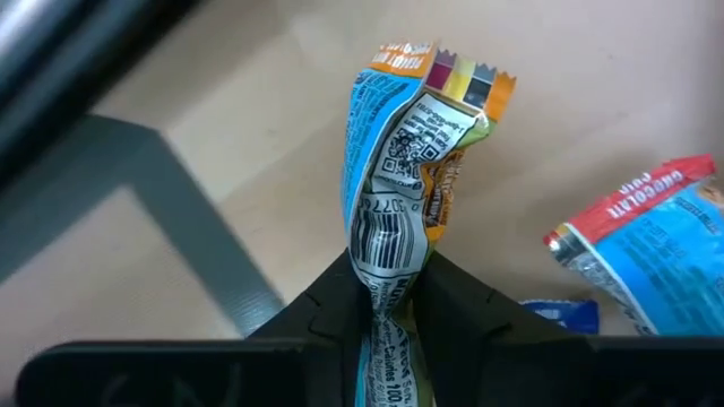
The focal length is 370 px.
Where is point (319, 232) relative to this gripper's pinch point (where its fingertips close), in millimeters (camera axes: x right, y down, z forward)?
(-25, -8, 19)

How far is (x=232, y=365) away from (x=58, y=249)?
169mm

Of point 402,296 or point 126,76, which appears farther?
point 126,76

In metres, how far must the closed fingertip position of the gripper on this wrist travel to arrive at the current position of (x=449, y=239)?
0.021

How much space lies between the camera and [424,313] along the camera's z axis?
91mm

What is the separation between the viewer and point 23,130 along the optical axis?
0.424ft

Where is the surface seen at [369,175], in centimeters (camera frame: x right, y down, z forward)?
(0.2, -0.5, 7.8)

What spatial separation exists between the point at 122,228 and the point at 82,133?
38 mm

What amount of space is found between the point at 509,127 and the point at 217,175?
0.097 m

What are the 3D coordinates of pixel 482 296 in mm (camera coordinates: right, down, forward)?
(25, 19, 74)

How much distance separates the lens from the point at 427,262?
92 mm

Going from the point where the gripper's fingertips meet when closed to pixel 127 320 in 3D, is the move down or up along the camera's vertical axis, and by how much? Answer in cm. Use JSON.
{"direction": "down", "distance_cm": 3.4}

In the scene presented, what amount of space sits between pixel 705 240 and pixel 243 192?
12.9 centimetres

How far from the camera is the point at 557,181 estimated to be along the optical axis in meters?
0.106

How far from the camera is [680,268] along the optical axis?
3.37 inches

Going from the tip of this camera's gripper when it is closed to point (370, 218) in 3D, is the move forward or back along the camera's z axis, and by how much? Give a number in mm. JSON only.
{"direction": "back", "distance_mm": 29}

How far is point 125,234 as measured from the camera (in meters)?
0.146

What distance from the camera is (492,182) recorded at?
0.363 ft

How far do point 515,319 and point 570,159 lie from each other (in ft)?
0.197

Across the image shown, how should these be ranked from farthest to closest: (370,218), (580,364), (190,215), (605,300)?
(190,215) > (605,300) > (370,218) > (580,364)

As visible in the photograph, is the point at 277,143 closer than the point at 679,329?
No

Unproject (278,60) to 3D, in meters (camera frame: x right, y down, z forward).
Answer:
(-0.025, -0.043, 0.113)

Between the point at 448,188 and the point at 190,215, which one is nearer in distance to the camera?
the point at 448,188

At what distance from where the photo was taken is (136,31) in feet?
0.369

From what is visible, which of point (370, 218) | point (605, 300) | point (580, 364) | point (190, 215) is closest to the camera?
point (580, 364)

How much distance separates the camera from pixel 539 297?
117 mm

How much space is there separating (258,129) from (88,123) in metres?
0.067
